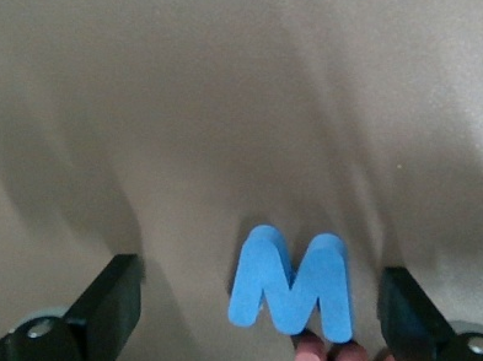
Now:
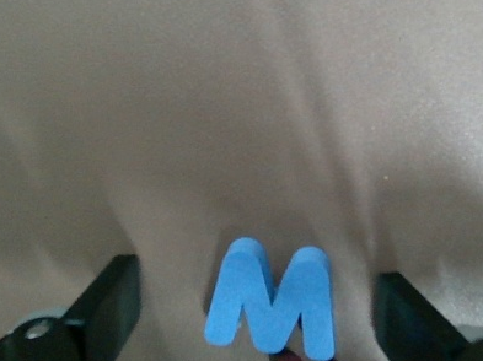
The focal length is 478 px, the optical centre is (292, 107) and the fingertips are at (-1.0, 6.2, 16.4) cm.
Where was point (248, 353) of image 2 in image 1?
[271, 333]
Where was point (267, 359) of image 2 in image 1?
[289, 339]
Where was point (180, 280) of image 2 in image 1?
[204, 265]
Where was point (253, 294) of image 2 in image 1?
[272, 279]
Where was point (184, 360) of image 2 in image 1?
[211, 339]
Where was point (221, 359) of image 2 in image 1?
[246, 338]
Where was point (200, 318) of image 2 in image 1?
[225, 300]
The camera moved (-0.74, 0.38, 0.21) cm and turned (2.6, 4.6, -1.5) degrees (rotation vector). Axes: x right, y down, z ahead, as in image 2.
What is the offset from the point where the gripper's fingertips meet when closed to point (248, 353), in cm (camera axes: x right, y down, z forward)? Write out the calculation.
Match in image 1: (271, 333)
Lens distortion: small
Without the rotation = (271, 333) rotated by (-2.6, -4.6, 1.5) degrees = (225, 361)
Shift in x = 225 − 248 = -23 px
Pixels from centre = 225 − 292 = -67 px
Depth = (focal length × move right − pixels from centre × move ahead) ÷ shift = (478 × (-0.74) − (-67) × 0.21) ÷ (-23) = (-353.72 − (-14.07)) ÷ (-23) = -339.65 ÷ (-23) = 14.8 cm
Right of the camera = (x − centre x) × depth ÷ focal length = (248 − 292) × 14.8 ÷ 478 = -1.4 cm
Down from the camera = (y − centre y) × depth ÷ focal length = (353 − 107) × 14.8 ÷ 478 = 7.6 cm
Offset = (right, down, depth) − fingertips = (-1.4, 7.6, 14.8) − (-1.0, 6.2, 16.4) = (-0.4, 1.4, -1.6) cm
Is that point where the fingertips would close? maybe
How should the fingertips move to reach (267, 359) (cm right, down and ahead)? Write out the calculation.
Match in image 1: (289, 339)
Lens distortion: small
Without the rotation = (289, 339) rotated by (-2.6, -4.6, 1.5) degrees = (243, 367)
Shift in x = 243 − 267 = -24 px
Pixels from centre = 243 − 292 = -49 px
Depth = (focal length × move right − pixels from centre × move ahead) ÷ shift = (478 × (-0.74) − (-49) × 0.21) ÷ (-24) = (-353.72 − (-10.29)) ÷ (-24) = -343.43 ÷ (-24) = 14.3 cm
Right of the camera = (x − centre x) × depth ÷ focal length = (267 − 292) × 14.3 ÷ 478 = -0.7 cm
Down from the camera = (y − centre y) × depth ÷ focal length = (359 − 107) × 14.3 ÷ 478 = 7.5 cm
Offset = (right, down, depth) − fingertips = (-0.7, 7.5, 14.3) − (-1.0, 6.2, 16.4) = (0.3, 1.3, -2.1) cm
Is that point where the fingertips would close? maybe
